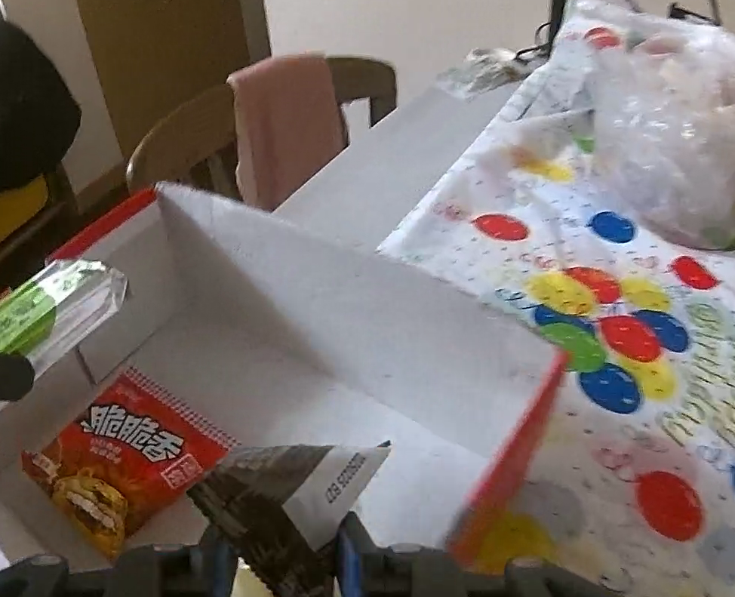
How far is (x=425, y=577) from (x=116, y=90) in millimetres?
2155

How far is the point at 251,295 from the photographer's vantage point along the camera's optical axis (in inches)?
13.45

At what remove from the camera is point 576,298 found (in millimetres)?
399

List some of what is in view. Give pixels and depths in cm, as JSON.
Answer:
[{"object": "box floor", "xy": [299, 400], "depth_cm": 33.0}, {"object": "green pack", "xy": [50, 309], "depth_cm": 20.8}, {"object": "red snack bag", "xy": [126, 475], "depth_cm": 25.9}]

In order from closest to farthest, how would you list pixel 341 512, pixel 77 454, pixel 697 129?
pixel 341 512 → pixel 77 454 → pixel 697 129

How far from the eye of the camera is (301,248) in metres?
0.295

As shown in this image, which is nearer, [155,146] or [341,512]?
[341,512]

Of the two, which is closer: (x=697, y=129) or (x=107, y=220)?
(x=107, y=220)

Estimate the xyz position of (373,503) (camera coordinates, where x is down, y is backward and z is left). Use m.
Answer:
(0.106, -0.280, -0.004)

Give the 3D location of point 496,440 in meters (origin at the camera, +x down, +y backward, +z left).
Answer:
(0.072, -0.284, -0.069)

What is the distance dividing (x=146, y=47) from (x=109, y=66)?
20.1cm

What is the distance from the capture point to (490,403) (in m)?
0.272

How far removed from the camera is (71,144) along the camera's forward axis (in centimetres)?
159.1

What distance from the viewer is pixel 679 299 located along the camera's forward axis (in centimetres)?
40.1

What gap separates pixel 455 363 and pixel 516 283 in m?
0.160

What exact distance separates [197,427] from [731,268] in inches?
17.89

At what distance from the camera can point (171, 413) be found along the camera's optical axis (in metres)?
0.301

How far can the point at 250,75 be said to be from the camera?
2.199 ft
